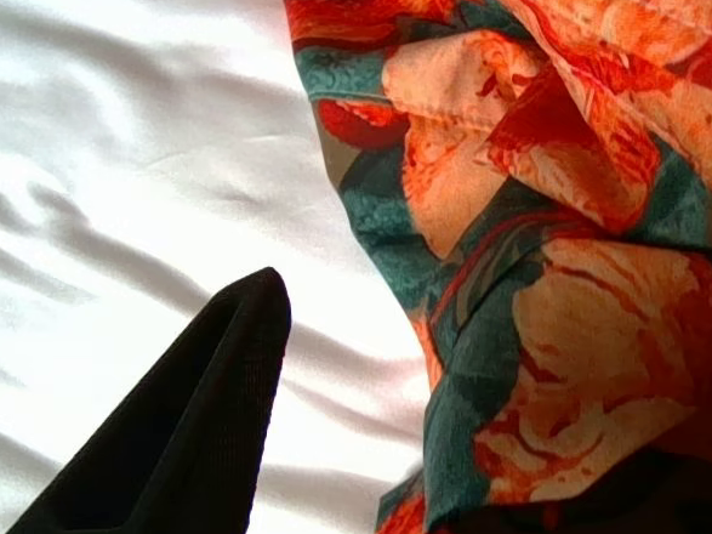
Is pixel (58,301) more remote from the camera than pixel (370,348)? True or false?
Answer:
True
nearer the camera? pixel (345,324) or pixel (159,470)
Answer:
Pixel (159,470)
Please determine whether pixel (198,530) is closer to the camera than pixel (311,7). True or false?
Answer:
True
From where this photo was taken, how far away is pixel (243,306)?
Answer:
3.6 inches
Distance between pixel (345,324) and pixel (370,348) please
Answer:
0.4 inches
